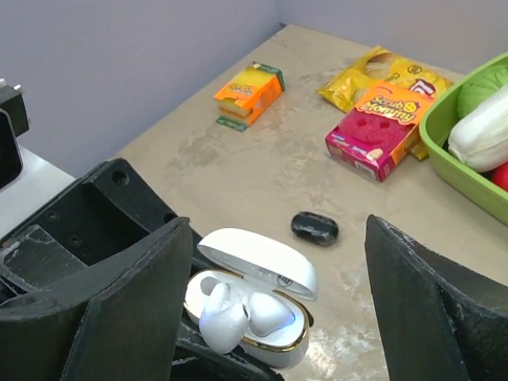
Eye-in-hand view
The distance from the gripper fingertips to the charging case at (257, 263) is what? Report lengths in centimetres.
2.0 cm.
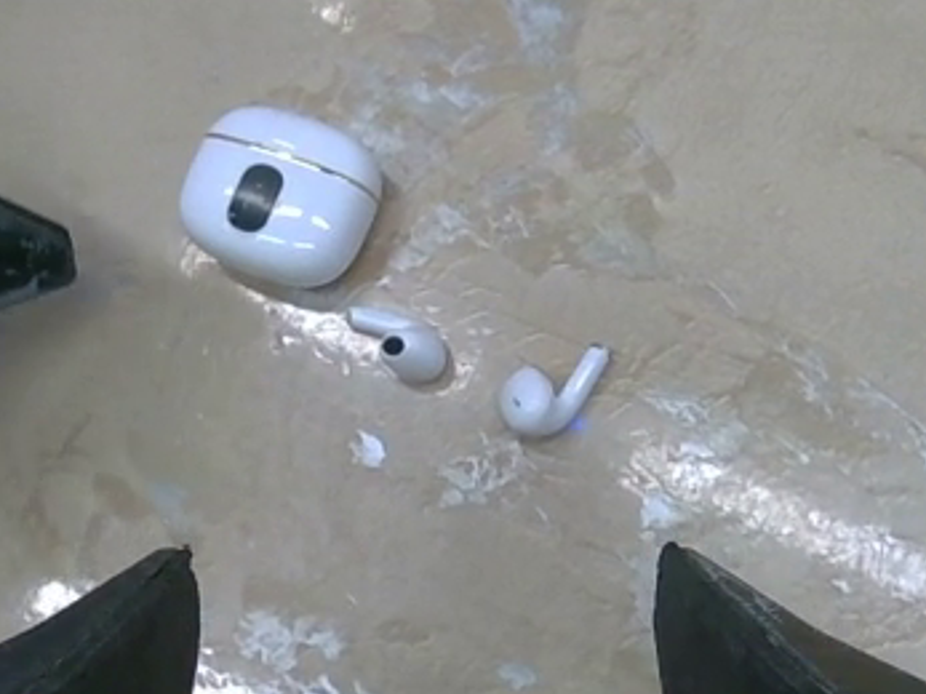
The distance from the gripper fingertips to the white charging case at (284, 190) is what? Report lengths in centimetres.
15.6 cm.
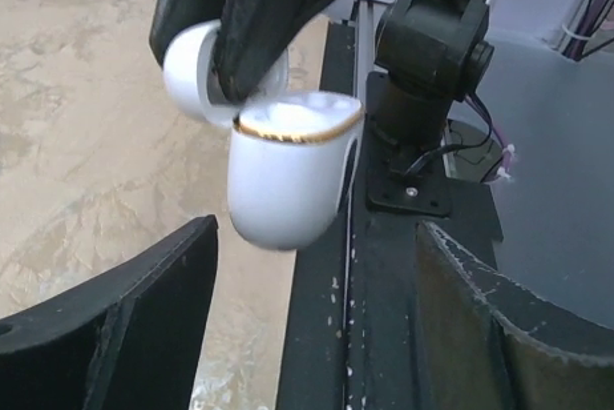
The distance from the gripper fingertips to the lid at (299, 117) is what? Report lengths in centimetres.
4.8 cm.
